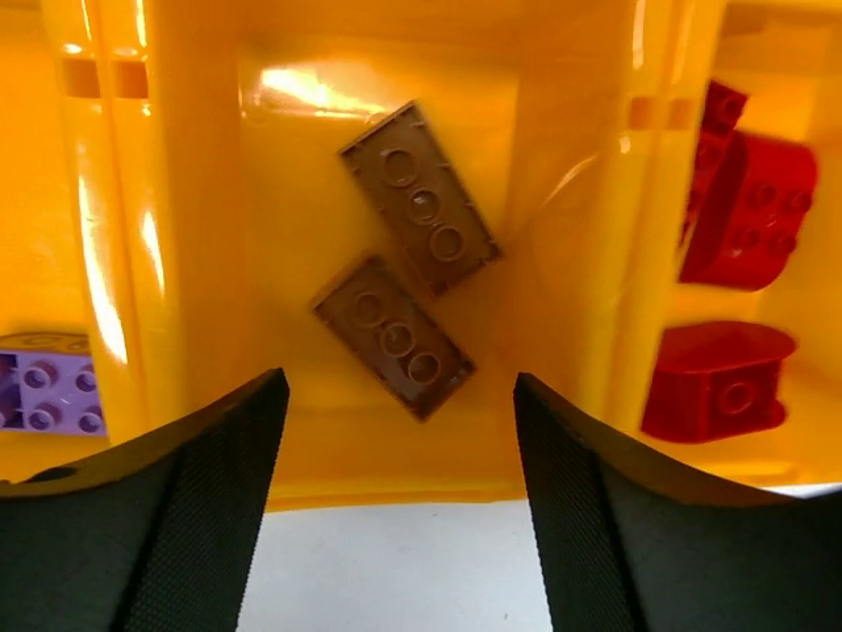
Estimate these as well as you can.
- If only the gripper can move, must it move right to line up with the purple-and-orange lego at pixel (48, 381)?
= no
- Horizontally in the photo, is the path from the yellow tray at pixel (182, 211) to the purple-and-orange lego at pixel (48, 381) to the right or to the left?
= left
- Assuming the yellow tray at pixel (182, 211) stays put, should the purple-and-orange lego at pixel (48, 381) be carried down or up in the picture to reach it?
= up
